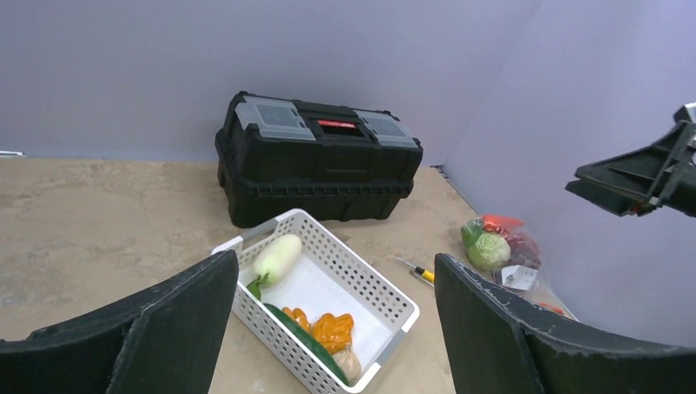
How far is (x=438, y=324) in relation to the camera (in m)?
0.723

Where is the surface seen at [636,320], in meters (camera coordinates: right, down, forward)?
(0.664, 0.283, 0.834)

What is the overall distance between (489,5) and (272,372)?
94.7 centimetres

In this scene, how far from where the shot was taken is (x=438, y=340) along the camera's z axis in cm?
69.6

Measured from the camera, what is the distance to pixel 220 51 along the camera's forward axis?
724 millimetres

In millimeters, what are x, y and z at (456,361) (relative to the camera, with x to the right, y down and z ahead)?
(34, 51, 115)

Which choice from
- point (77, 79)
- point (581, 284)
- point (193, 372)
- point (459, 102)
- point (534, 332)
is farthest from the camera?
point (459, 102)

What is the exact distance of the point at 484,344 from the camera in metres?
0.091

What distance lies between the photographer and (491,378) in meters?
0.086

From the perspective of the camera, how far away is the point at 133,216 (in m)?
0.665

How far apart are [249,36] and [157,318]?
2.438 ft

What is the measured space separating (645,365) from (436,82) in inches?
41.60

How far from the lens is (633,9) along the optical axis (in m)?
0.817

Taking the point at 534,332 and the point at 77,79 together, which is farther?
the point at 77,79

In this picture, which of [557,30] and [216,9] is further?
[557,30]

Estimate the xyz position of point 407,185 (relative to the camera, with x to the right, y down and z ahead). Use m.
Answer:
(0.135, -0.025, 0.849)

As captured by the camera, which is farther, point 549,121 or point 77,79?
point 549,121

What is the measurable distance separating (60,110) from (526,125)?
3.590 feet

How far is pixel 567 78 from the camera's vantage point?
3.095ft

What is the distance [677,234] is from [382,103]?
0.724 metres

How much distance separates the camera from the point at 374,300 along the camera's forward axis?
683 mm

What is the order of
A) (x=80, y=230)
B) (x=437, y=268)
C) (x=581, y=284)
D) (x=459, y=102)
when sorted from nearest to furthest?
(x=437, y=268) → (x=80, y=230) → (x=581, y=284) → (x=459, y=102)

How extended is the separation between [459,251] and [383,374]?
42.9cm
